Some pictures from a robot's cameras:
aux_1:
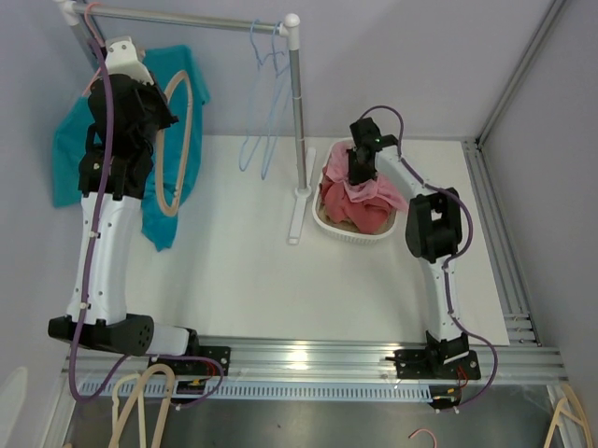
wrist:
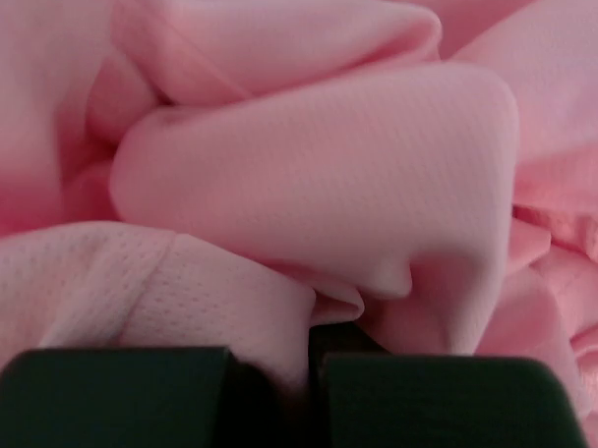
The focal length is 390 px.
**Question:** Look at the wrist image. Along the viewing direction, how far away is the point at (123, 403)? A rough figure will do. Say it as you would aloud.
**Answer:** three centimetres

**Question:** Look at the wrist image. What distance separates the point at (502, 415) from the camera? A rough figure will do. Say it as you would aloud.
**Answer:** three centimetres

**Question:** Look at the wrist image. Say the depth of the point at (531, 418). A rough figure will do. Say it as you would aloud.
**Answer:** three centimetres

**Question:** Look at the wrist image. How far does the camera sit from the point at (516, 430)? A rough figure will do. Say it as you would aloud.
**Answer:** three centimetres

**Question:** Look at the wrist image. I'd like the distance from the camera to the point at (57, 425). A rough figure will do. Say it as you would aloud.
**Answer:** three centimetres

